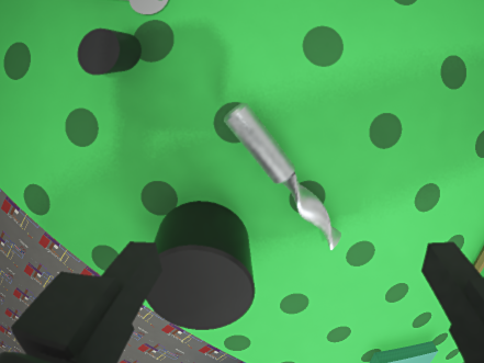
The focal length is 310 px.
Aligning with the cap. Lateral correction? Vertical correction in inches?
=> left by 2.5 inches, up by 2.8 inches
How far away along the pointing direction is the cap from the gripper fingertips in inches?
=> around 0.7 inches
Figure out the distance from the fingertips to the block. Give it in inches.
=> around 8.0 inches
